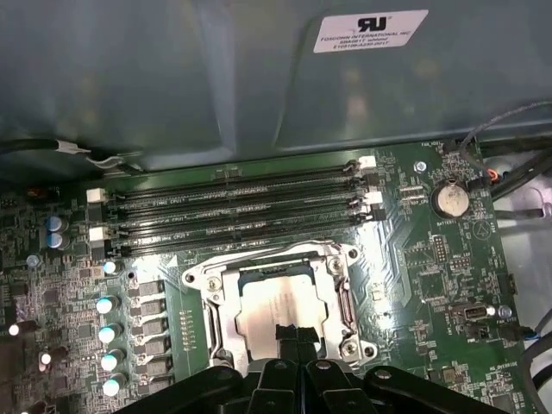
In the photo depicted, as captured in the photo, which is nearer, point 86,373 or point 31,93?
point 31,93

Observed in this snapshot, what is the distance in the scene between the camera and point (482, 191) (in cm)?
21.7

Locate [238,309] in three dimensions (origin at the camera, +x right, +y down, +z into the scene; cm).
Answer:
(-2.0, 5.4, 18.7)

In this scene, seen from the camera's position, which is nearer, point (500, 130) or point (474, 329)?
point (474, 329)

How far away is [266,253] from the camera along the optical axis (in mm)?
197

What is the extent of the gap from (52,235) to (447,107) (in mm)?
218

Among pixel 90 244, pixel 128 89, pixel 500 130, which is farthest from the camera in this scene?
pixel 500 130

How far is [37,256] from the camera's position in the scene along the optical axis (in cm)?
18.7

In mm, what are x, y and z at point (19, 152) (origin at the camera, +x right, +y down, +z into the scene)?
(-111, -26, 146)

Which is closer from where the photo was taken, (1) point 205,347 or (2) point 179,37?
(2) point 179,37

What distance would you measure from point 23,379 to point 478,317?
250 mm

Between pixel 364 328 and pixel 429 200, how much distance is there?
0.290ft

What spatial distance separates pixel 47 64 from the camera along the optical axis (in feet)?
0.32

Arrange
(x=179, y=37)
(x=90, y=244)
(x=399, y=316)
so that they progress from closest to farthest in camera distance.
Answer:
(x=179, y=37), (x=90, y=244), (x=399, y=316)

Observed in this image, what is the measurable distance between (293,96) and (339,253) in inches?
3.94

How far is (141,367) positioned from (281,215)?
4.50 inches

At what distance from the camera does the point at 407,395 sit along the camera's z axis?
3.89 inches

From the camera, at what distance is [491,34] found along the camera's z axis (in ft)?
0.36

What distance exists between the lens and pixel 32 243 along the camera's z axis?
7.44 inches

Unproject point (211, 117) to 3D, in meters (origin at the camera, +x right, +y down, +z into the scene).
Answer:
(-0.028, -0.041, 0.149)

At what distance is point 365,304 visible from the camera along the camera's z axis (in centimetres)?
20.1

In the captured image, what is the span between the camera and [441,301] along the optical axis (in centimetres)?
20.5

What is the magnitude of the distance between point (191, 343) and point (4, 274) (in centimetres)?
11.0
